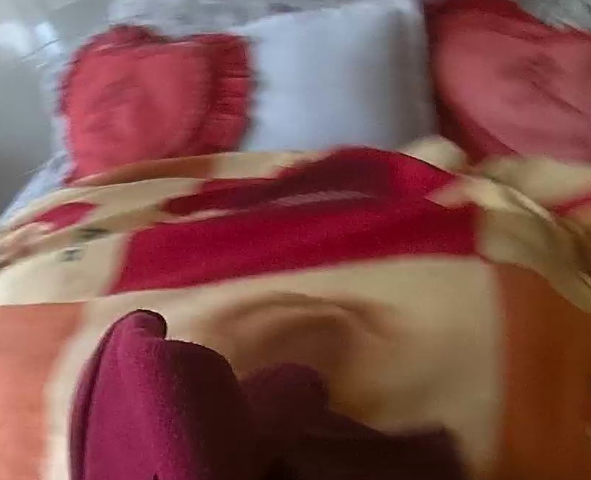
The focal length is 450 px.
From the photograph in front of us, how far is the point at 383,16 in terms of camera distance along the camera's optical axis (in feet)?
2.168

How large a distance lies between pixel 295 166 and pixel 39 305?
0.282m

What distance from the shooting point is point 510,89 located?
1.987ft

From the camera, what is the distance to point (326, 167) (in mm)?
434

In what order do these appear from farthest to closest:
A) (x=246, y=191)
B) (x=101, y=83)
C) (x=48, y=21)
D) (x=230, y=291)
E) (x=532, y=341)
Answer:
(x=48, y=21)
(x=101, y=83)
(x=246, y=191)
(x=230, y=291)
(x=532, y=341)

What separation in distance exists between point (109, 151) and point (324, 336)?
60.8 centimetres

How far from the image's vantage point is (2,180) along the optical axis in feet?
4.711

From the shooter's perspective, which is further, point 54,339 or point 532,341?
point 54,339

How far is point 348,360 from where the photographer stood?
0.824ft

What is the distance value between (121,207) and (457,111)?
52.6 centimetres

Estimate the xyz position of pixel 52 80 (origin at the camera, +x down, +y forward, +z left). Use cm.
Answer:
(-40.6, 88.3, 51.5)

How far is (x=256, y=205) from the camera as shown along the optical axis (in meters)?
0.397

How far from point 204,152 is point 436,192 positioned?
40.7cm

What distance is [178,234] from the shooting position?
38.0 cm

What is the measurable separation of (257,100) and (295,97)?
5.8 cm

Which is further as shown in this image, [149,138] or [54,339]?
[149,138]

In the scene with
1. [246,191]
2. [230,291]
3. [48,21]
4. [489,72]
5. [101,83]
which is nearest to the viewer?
[230,291]

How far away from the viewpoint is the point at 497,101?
62.0cm

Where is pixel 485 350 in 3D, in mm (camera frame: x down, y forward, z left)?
(55, 239, -112)

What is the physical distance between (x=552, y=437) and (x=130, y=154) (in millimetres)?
693

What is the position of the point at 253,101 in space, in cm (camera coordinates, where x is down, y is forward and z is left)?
(-21.8, 67.3, 5.4)

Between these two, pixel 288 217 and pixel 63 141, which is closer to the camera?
pixel 288 217

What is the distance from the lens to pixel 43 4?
104.0 centimetres
